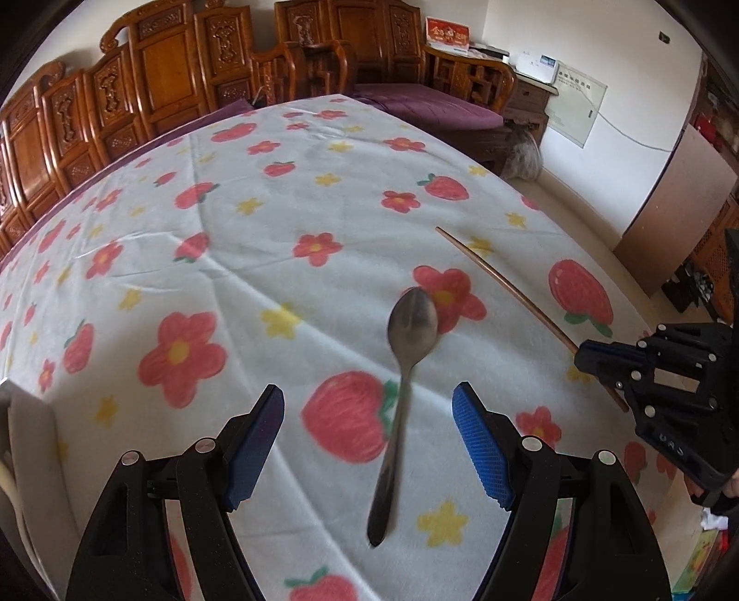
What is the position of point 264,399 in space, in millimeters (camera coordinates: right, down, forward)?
(-40, 32, 100)

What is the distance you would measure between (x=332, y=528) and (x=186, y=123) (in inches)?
48.30

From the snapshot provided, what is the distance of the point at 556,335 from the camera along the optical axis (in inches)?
6.87

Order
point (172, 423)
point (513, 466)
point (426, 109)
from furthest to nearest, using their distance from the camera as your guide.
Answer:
point (426, 109)
point (172, 423)
point (513, 466)

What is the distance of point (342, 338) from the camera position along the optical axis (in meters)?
0.166

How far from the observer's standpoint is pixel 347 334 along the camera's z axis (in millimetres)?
167

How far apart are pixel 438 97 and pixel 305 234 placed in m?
1.001

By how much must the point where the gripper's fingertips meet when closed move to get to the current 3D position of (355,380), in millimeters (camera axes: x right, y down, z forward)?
(-7, 1, 22)

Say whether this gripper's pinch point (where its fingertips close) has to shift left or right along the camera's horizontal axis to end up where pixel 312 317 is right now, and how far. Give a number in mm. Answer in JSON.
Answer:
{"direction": "left", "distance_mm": 34}

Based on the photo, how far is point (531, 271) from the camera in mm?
207

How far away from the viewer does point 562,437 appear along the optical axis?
0.134 metres

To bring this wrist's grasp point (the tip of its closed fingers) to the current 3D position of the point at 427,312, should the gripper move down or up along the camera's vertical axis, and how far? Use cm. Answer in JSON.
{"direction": "up", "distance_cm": 3.6}

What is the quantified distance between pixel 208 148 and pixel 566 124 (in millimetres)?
1627

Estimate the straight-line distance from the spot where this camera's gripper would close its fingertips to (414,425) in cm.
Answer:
3.5

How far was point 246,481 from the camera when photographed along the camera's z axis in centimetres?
7.1

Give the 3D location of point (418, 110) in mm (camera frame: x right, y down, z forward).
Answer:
(143, -586, 657)

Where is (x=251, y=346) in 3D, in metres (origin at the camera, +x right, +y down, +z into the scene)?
(-0.070, 0.019, 0.159)

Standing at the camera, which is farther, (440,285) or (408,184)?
(408,184)

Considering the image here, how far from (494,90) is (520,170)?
1.879 ft

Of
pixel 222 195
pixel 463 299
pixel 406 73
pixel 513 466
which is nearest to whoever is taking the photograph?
pixel 513 466

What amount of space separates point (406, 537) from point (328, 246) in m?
0.194

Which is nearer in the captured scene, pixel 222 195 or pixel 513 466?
pixel 513 466

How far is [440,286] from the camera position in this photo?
7.53 inches

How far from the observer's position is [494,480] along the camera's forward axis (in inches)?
2.78

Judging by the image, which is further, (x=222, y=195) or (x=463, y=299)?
(x=222, y=195)

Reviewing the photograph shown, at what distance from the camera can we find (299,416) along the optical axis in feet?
0.457

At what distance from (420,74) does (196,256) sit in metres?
1.426
